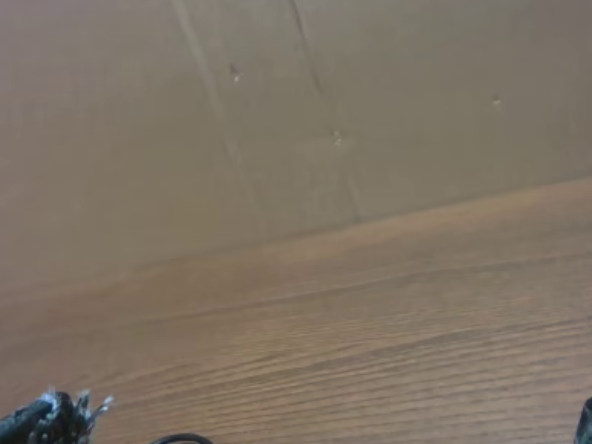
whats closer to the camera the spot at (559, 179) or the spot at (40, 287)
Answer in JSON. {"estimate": "spot at (559, 179)"}
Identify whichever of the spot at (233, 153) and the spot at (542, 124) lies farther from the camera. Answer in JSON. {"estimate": "spot at (233, 153)"}
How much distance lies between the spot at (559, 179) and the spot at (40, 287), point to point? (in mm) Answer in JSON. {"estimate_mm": 830}
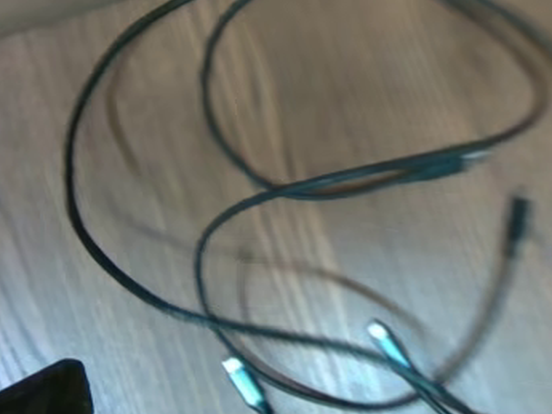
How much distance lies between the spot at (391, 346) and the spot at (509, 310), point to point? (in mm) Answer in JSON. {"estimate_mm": 74}
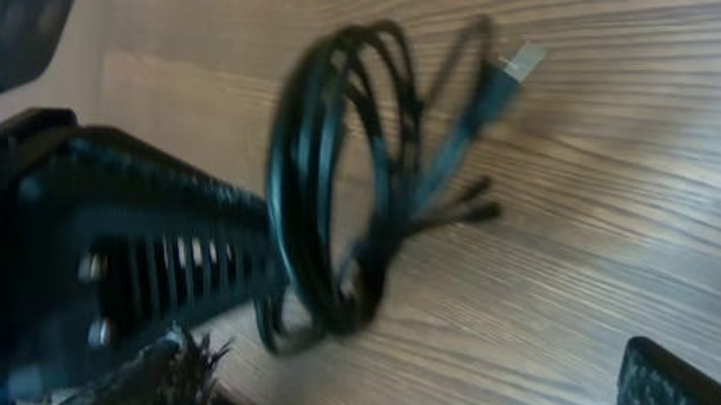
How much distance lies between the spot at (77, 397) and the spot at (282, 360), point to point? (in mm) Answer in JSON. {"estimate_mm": 517}
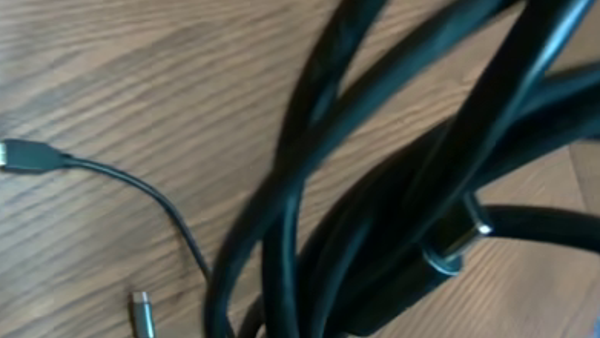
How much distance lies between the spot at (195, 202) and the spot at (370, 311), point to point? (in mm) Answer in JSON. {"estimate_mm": 246}
